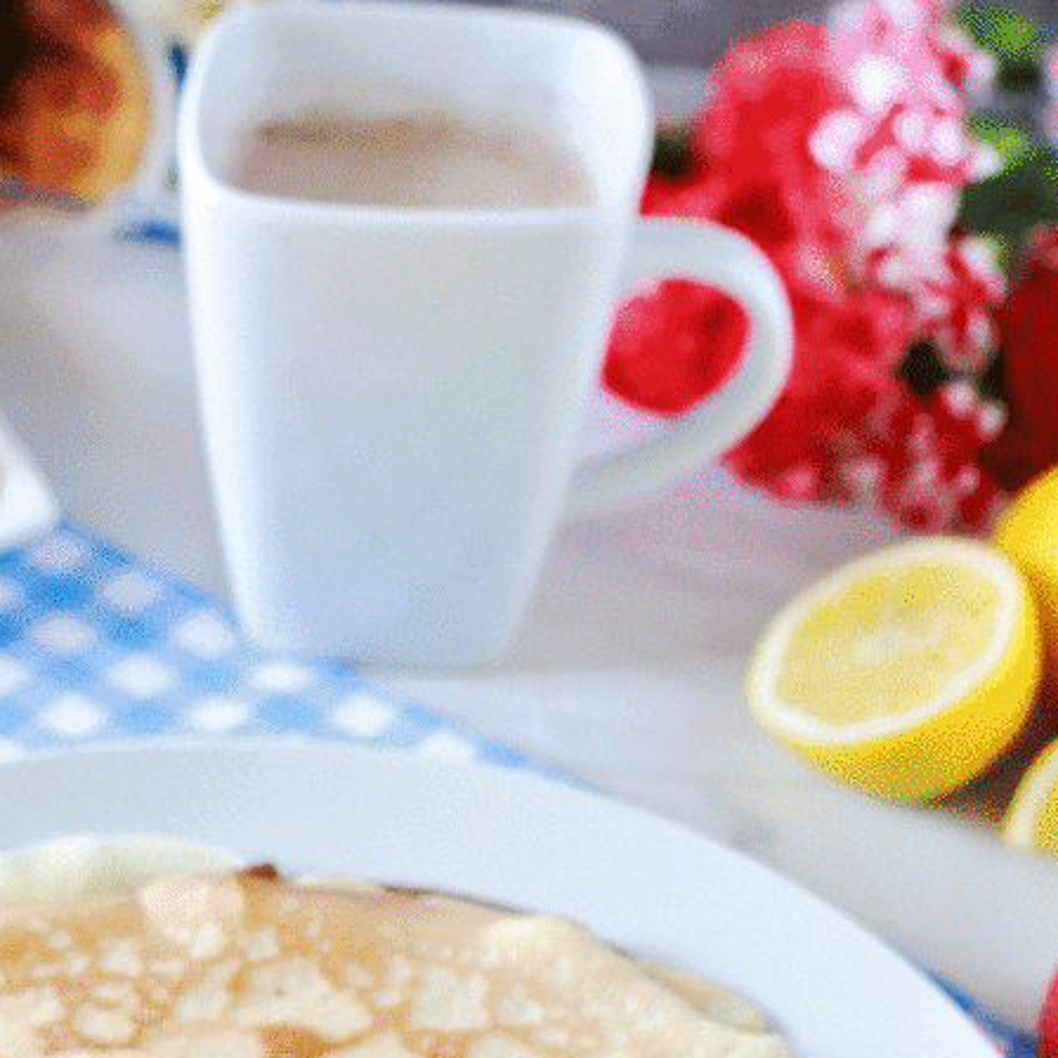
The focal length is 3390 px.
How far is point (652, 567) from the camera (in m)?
0.629
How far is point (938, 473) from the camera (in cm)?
61.6
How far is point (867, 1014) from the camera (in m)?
0.499
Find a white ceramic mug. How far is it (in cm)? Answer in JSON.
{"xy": [428, 319], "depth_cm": 54.3}
